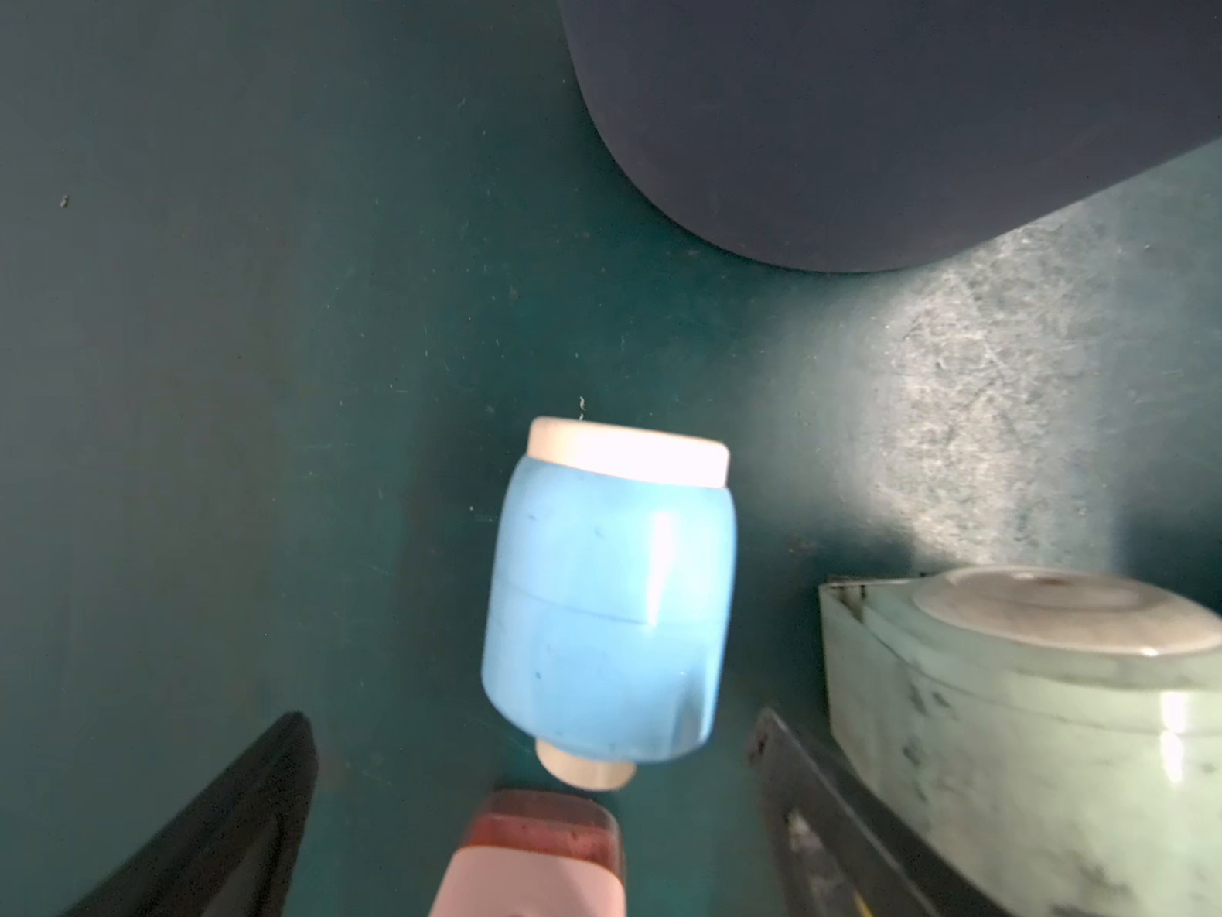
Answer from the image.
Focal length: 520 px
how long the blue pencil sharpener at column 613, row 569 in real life around 8.1 centimetres
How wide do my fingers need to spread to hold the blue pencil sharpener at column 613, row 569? around 5.4 centimetres
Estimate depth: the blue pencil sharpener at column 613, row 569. around 10.9 centimetres
